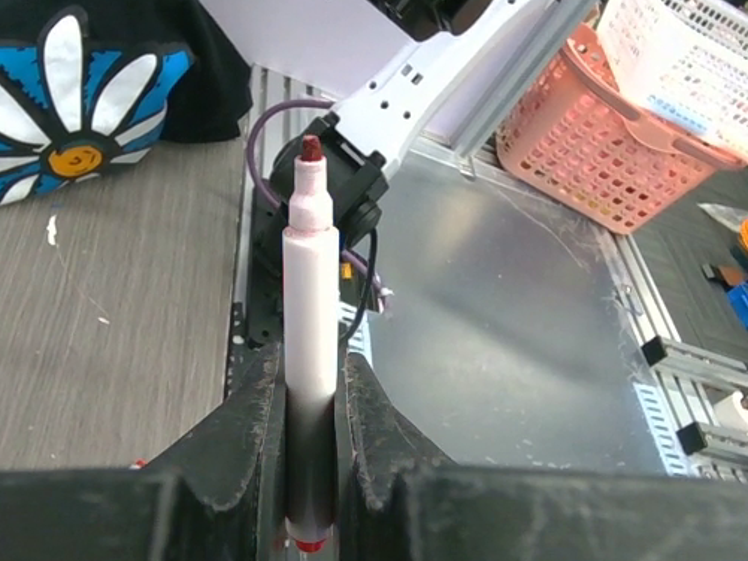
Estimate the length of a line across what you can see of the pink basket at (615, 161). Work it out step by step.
Actual span ≈ 24.4 cm
Edge pixels: (535, 87), (669, 205)
Span in pixels = √((669 - 535)² + (205 - 87)²) = 179 px
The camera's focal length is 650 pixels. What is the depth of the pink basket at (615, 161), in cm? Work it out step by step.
Depth = focal length × actual span / span in pixels = 650 × 24.4 / 179 = 88.6 cm
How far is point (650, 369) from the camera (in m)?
0.75
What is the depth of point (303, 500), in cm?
11.7
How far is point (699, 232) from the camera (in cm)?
327.5
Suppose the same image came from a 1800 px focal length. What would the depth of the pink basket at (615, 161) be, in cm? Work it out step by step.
Depth = focal length × actual span / span in pixels = 1800 × 24.4 / 179 = 245.4 cm
